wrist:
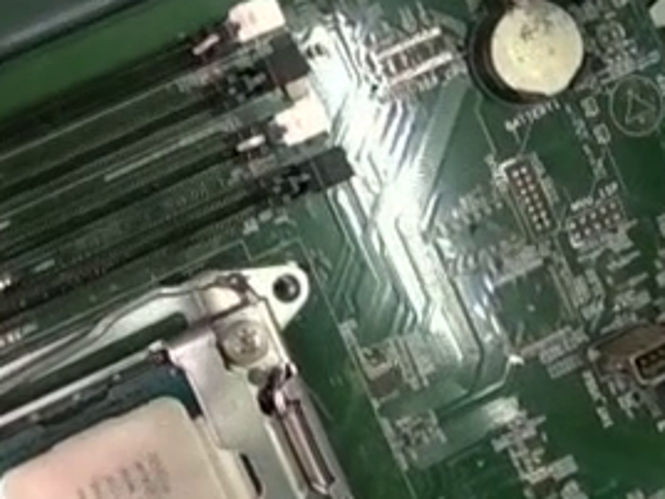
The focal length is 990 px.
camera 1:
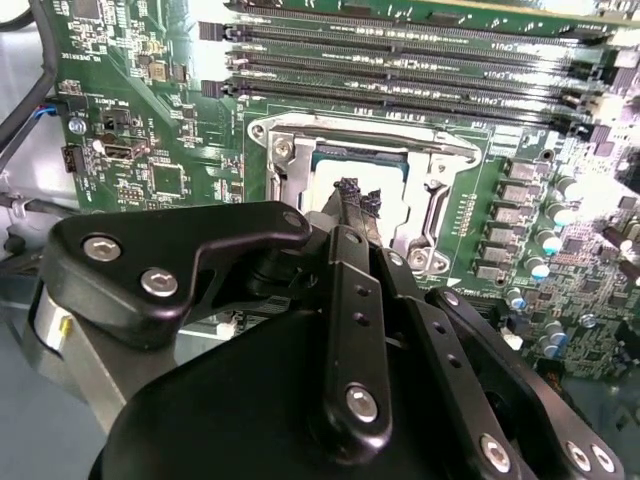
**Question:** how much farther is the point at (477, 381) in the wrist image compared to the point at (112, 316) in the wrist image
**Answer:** Taking the point at (112, 316) in the wrist image as the reference, the point at (477, 381) in the wrist image is farther away by 1.1 in.

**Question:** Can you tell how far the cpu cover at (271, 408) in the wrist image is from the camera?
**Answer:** From the lens, the cpu cover at (271, 408) in the wrist image is about 7.5 in away.

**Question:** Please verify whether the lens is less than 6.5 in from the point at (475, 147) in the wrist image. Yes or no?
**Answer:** No.

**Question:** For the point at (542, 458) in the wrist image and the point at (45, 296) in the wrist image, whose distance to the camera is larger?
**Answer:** Checking the point at (542, 458) in the wrist image against the point at (45, 296) in the wrist image, the farther from the camera turns out to be the point at (542, 458) in the wrist image.

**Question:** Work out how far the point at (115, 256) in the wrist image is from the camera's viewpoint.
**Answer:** From where the picture was taken, the point at (115, 256) in the wrist image is about 7.3 in away.

